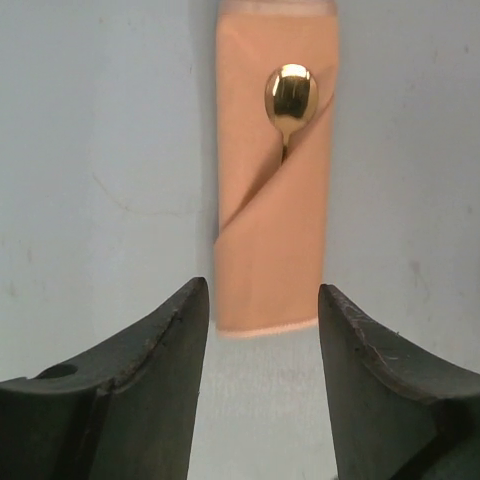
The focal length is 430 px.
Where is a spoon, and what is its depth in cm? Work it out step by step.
Location: (292, 95)
Edges: (268, 117), (317, 101)
Apparent size = √((317 − 268)² + (117 − 101)²) = 52 px
True size ≈ 3.9 cm
Depth = focal length × true size ÷ apparent size = 430 × 3.9 ÷ 52 = 32.2 cm
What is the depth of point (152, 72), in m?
0.32
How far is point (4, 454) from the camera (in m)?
0.04
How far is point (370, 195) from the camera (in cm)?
36.1
